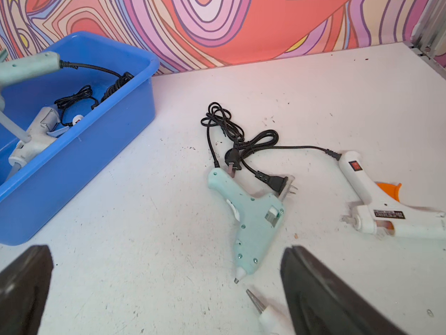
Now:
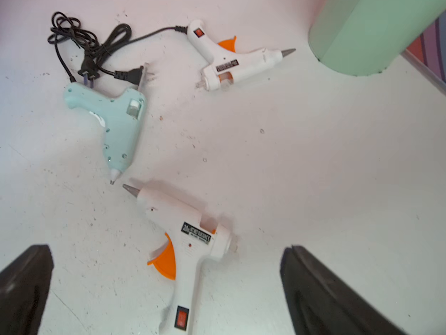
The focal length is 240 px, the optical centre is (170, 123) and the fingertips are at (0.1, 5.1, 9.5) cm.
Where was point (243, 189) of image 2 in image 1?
out of view
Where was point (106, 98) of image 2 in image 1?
[246, 194]
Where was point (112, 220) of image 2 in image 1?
[225, 320]
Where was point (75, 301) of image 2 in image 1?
out of view
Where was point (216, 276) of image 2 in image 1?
out of view
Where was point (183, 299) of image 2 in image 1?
out of view
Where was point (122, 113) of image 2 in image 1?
[260, 216]
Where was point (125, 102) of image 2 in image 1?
[265, 206]
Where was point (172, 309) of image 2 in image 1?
out of view
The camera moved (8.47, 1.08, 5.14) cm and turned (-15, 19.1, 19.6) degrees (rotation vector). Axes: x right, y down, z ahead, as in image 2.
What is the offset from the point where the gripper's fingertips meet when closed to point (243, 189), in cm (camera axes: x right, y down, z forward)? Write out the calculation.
In image 1: out of view, so can't triangulate
Estimated depth ≈ 27.3 cm
Right of the camera ≈ 8.3 cm
Down from the camera ≈ 7.0 cm
From the fingertips = (right, down, depth) − fingertips = (8.3, 7.0, 27.3) − (0.1, 5.1, 9.5) = (8.2, 1.9, 17.8) cm
Is that point where the fingertips would close? no
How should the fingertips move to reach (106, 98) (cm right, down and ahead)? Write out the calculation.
In image 1: (246, 194)
Lens distortion: small
Without the rotation = (246, 194) rotated by (15, -19.1, -19.6) degrees = (171, 114)
Parallax in x = 171 − 106 = 65 px
Pixels from centre = 171 − 170 = 1 px
Depth = (focal length × move right − pixels from centre × move ahead) ÷ parallax = (240 × 8.47 − 1 × 5.14) ÷ 65 = (2032.8 − 5.14) ÷ 65 = 2027.66 ÷ 65 = 31.2 cm
Right of the camera ≈ -8.3 cm
Down from the camera ≈ -3.0 cm
From the fingertips = (right, down, depth) − fingertips = (-8.3, -3.0, 31.2) − (0.1, 5.1, 9.5) = (-8.4, -8.1, 21.7) cm
Is that point where the fingertips would close? no
